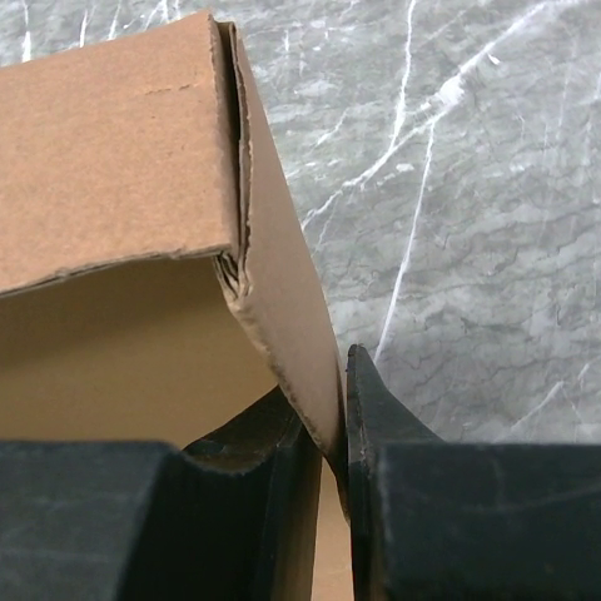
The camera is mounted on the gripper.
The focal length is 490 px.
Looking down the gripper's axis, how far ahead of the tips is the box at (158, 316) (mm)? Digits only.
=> 13
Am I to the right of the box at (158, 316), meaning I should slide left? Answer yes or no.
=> yes
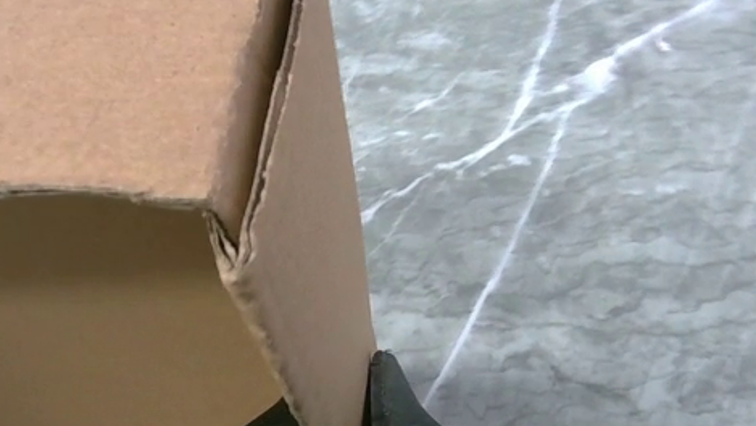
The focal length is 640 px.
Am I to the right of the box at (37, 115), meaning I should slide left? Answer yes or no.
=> yes
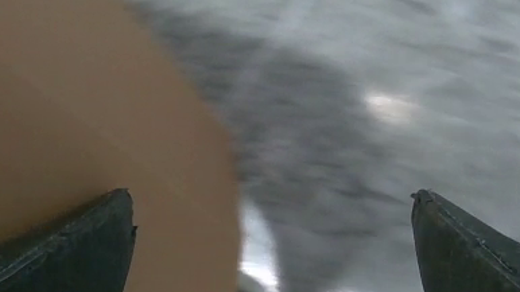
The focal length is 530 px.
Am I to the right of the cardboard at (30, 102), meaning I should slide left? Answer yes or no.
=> yes
